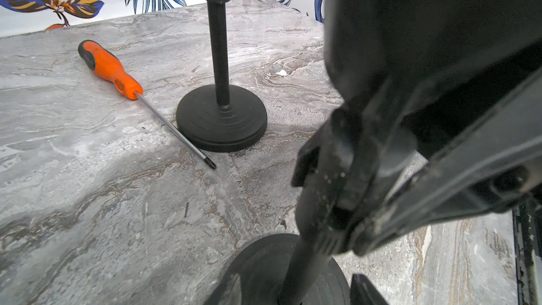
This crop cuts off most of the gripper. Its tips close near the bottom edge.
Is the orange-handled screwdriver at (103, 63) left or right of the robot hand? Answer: left
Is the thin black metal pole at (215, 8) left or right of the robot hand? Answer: left
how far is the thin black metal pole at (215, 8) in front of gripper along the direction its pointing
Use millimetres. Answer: 169
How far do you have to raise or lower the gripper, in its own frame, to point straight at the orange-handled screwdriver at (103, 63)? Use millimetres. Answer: up by 69
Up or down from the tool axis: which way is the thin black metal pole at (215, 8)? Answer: up
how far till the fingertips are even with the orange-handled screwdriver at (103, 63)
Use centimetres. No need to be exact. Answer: 23
